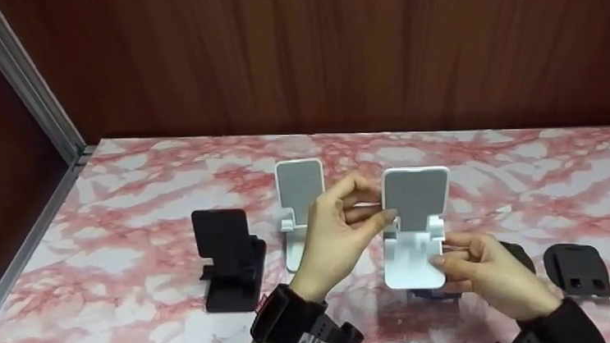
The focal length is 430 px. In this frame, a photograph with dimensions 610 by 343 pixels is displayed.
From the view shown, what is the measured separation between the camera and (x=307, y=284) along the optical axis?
40.3cm

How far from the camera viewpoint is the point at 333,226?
418 millimetres

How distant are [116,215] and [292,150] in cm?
31.1

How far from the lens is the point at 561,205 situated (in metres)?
0.637

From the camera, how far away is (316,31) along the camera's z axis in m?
0.715

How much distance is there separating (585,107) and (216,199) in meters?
0.688

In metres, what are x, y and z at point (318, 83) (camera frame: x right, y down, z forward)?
(0.027, -0.155, 0.777)

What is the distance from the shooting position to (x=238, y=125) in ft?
2.810

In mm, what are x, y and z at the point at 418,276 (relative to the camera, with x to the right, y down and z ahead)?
(125, 115, 458)

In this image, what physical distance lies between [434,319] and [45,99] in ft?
2.439

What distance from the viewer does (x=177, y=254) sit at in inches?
25.84

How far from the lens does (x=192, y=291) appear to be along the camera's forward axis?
60.6 cm

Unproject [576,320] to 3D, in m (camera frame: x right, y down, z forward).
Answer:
(0.258, 0.141, 0.379)

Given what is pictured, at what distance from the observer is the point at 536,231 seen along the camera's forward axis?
1.992 ft

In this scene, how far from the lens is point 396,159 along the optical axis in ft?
2.472

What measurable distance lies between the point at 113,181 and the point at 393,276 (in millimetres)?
545

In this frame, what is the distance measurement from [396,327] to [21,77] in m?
0.712
